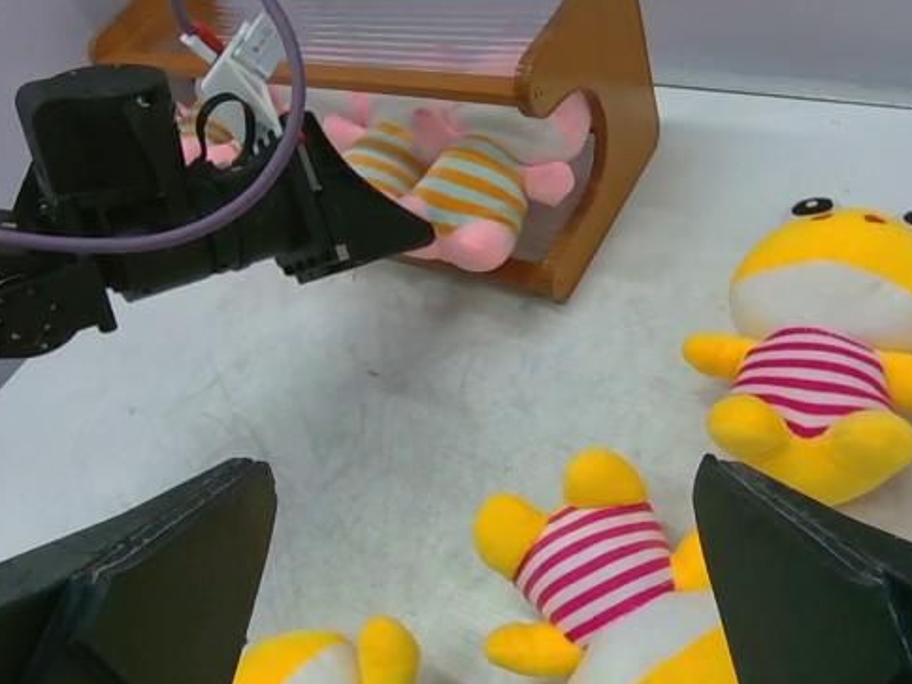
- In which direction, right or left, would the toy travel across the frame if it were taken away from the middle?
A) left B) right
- B
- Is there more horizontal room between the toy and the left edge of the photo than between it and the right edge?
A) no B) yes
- B
